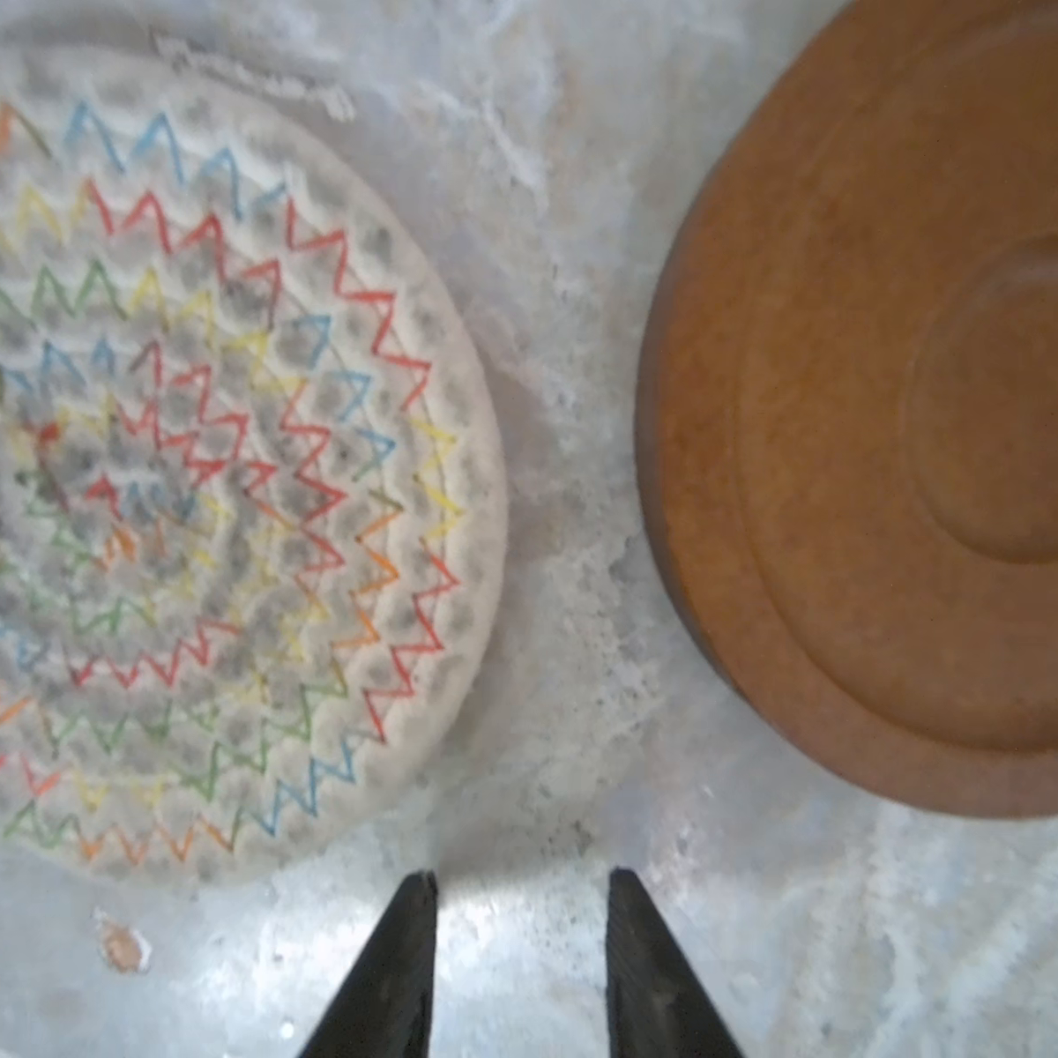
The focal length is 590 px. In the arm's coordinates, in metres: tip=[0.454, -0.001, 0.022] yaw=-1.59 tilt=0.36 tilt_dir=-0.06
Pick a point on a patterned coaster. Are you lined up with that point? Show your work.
Patterned coaster: pixel (105, 459)
Spot straight below the gripper: (516, 887)
Gap right in the image ≈ -0.055 m
Gap up in the image ≈ 0.064 m
Image right, in the arm's axes = (cos(yaw), sin(yaw)) = (cos(-1.59), sin(-1.59)) = (-0.019, -1.000)
Image up, in the arm's axes = (-sin(yaw), cos(yaw)) = (1.000, -0.019)
Move = gap right · image right + gap up · image up = -0.055 · (-0.019, -1.000) + 0.064 · (1.000, -0.019) = (0.065, 0.054) m
New position = tip + move = (0.454, -0.001) + (0.065, 0.054) = (0.519, 0.053) m
Distance to move = √(0.065² + 0.054²) = 0.085 m
Lined up (within 0.02 m)? 0.085 ≥ 0.02, so no
